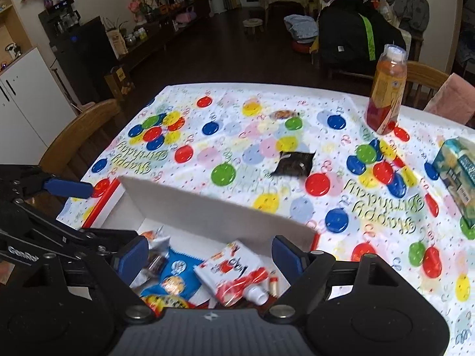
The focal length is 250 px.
I want to know how far the orange juice bottle at (392, 68) is from the dark packet at (297, 164). (in inches) No need to be exact. Return JSON.
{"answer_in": 10}
0.79 inches: is the dark packet at (297, 164) wider than that? Return JSON.
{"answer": true}
Compute the depth of the balloon-print plastic cloth in camera coordinates. (in inches) No need to be exact. Return JSON.
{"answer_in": 13}
Depth of the dark packet at (297, 164) from the viewer in inches? No need to be exact. Return JSON.
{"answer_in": 15}
